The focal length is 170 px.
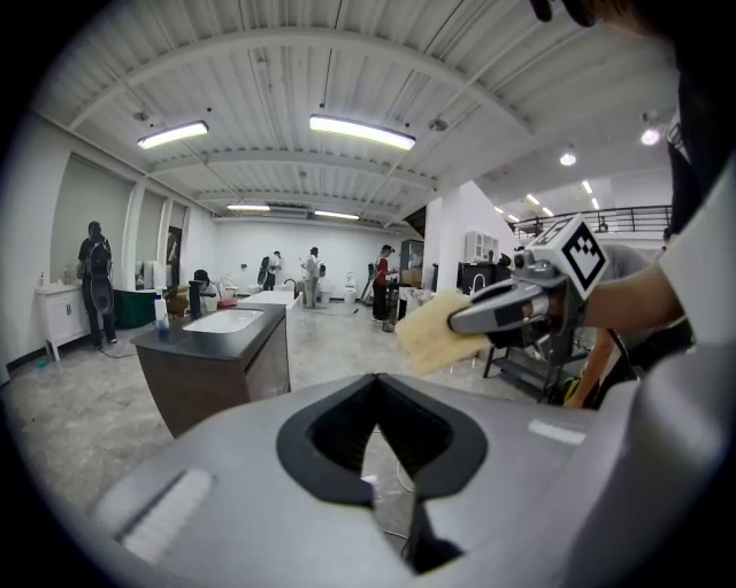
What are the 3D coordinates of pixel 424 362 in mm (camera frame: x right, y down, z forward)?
(64, 84, 192)

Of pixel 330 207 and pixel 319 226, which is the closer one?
pixel 330 207

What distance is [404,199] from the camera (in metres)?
3.96

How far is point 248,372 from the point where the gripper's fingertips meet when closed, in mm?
600

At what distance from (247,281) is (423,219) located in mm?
5316

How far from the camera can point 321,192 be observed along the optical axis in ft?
12.26

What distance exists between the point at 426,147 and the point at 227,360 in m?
3.08

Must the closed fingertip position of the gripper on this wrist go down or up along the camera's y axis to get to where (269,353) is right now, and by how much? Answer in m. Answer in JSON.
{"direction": "down", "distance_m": 0.249}

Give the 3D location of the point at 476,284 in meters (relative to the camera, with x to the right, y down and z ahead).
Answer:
(1.607, -0.105, 2.410)

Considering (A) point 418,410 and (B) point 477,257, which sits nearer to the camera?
(A) point 418,410

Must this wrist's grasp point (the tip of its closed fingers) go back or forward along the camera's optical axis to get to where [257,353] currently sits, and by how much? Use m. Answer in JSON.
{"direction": "forward", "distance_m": 0.492}

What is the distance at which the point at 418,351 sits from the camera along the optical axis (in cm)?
19.7

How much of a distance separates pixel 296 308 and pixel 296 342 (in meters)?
0.47

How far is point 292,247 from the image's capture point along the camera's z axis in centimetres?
490.3

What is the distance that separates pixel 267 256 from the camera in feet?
14.99

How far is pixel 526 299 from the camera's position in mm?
137

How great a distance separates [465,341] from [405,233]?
5.70 m

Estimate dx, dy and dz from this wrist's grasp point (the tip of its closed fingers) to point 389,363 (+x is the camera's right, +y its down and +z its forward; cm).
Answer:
(20.9, 80.8, 185.7)

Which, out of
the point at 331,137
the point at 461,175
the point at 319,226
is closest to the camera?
the point at 331,137

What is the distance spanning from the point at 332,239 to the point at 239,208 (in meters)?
2.77

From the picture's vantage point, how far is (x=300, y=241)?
493.9 cm

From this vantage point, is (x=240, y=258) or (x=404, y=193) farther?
(x=240, y=258)

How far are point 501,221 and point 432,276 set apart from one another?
289.6 cm

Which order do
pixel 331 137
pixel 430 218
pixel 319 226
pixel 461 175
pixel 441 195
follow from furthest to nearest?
pixel 319 226 > pixel 430 218 > pixel 441 195 > pixel 461 175 > pixel 331 137

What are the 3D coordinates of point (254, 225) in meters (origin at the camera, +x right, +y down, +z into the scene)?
(-3.542, -2.003, 4.549)

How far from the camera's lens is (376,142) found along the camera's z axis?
2054 millimetres

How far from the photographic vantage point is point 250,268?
4.63 m
